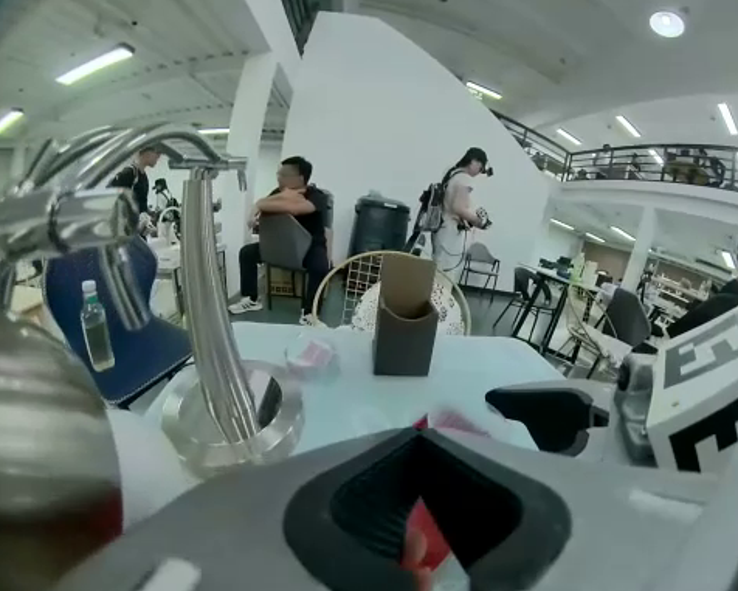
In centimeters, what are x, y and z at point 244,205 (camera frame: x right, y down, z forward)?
(-111.1, -78.9, 196.3)

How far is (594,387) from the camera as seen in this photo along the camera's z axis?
0.12 meters

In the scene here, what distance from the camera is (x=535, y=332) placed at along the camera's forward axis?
1.89 metres

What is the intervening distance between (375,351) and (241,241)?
2.13 metres

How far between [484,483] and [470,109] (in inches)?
145.66

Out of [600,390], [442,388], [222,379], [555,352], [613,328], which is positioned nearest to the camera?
[600,390]

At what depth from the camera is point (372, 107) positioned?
2467 millimetres

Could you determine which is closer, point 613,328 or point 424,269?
point 424,269

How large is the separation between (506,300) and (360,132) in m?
3.03

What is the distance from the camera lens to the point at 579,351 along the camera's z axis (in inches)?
60.55

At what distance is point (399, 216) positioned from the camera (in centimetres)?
227.9

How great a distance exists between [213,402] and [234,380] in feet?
0.10

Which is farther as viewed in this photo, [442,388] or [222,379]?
[442,388]

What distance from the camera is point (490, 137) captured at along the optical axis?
2.57 m

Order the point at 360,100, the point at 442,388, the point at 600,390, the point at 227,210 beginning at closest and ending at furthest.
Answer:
1. the point at 600,390
2. the point at 442,388
3. the point at 227,210
4. the point at 360,100

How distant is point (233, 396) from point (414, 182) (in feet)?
9.95

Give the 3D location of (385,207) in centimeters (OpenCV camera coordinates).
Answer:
(14.0, -85.5, 220.6)

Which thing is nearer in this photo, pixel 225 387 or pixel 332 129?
pixel 225 387

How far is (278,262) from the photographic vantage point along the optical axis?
1.66 metres

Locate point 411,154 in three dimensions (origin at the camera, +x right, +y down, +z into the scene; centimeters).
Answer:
(46.8, -175.2, 264.5)

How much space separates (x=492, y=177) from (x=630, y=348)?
272.8 centimetres

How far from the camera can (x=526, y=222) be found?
2.94 meters

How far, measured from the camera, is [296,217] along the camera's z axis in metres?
1.58
